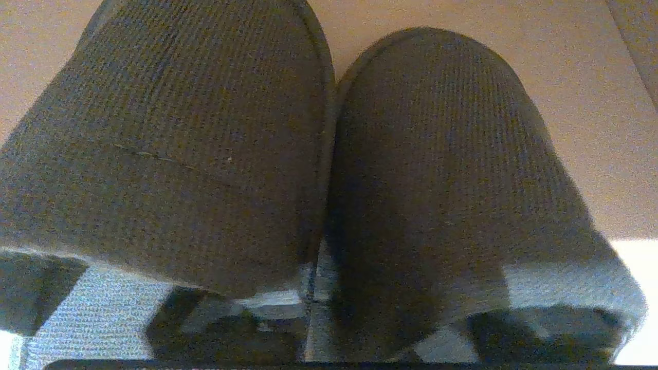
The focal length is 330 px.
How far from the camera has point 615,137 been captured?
0.163 m

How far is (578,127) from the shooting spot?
16.2 cm

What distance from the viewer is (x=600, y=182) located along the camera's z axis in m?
0.156

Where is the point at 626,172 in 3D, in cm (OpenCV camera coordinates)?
(14.3, -0.7, 15.8)

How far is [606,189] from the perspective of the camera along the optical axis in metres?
0.155

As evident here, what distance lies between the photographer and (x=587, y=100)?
166 millimetres

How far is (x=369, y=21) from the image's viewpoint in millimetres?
160

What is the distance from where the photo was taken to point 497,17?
17.2 cm

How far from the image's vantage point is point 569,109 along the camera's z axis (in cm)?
16.4

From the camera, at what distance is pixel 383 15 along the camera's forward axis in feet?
0.535
